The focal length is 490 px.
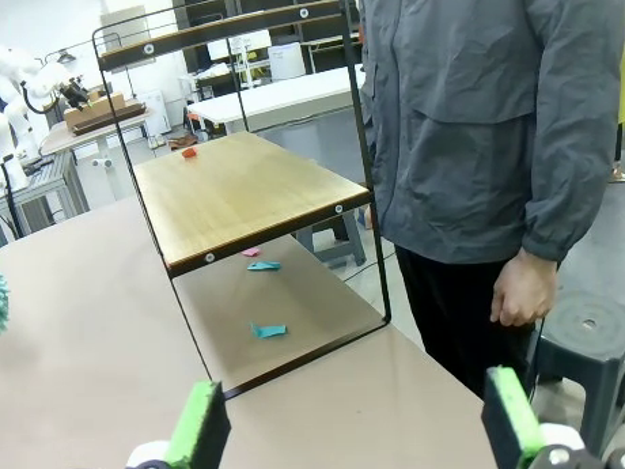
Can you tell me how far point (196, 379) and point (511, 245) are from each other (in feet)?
1.406

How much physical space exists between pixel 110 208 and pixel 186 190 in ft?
2.010

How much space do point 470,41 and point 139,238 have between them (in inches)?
26.51

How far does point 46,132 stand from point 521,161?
2.942 meters

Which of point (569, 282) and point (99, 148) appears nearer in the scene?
point (569, 282)

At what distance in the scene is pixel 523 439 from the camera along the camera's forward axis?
98mm

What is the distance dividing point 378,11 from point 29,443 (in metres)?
0.708

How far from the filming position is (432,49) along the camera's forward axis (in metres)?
0.555

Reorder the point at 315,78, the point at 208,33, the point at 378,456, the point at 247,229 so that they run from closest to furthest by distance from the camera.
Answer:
1. the point at 208,33
2. the point at 378,456
3. the point at 247,229
4. the point at 315,78

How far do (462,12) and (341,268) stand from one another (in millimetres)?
1947

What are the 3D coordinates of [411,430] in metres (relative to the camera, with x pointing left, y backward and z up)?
(-0.085, -0.395, -0.170)

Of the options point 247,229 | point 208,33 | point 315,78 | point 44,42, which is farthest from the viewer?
point 44,42

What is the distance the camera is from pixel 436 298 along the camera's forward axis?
770 millimetres

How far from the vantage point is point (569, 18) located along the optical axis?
0.421 m

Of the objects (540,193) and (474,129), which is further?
(474,129)

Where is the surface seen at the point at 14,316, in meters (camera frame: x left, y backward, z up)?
(0.506, -0.714, -0.134)

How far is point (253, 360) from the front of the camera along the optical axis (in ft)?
1.714

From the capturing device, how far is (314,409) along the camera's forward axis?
0.441 m

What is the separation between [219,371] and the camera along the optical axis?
0.516 m

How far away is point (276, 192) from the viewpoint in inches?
20.08

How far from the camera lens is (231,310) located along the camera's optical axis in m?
0.620

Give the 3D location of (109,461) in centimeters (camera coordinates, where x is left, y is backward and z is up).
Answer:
(20.1, -41.5, -22.0)

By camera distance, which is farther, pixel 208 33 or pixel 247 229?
pixel 247 229
